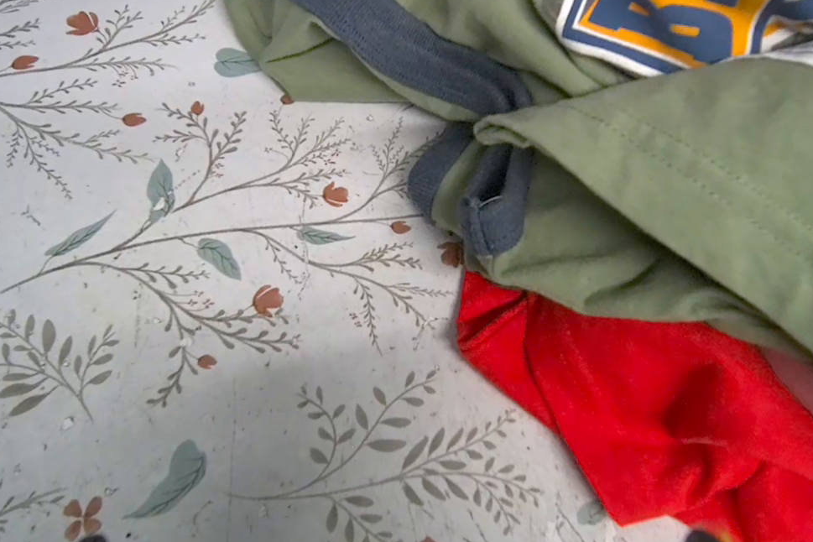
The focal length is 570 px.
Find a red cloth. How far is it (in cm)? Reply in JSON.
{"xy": [674, 416], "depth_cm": 18.6}
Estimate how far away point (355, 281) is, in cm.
22.6
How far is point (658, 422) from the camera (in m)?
0.191
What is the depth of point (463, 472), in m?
0.196
